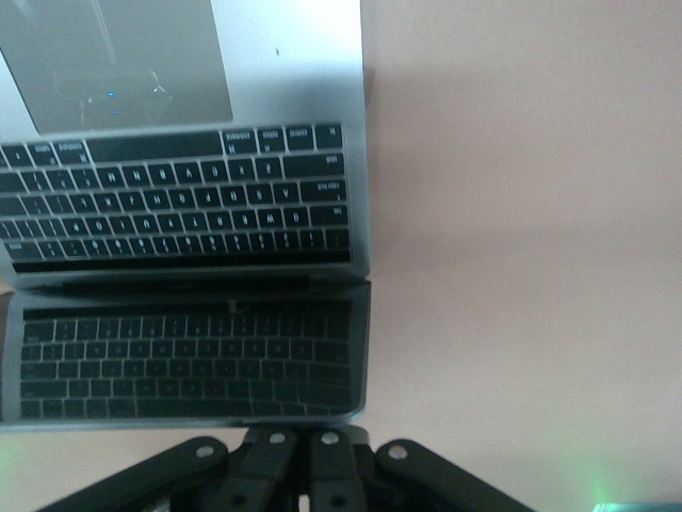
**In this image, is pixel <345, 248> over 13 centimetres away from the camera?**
Yes

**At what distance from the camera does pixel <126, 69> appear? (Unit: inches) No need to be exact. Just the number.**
10

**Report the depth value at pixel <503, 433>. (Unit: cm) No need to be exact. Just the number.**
41

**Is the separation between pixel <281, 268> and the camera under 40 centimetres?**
Yes

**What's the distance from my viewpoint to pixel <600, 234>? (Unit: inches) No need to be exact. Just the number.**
12

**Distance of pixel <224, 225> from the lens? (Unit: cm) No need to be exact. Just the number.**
30

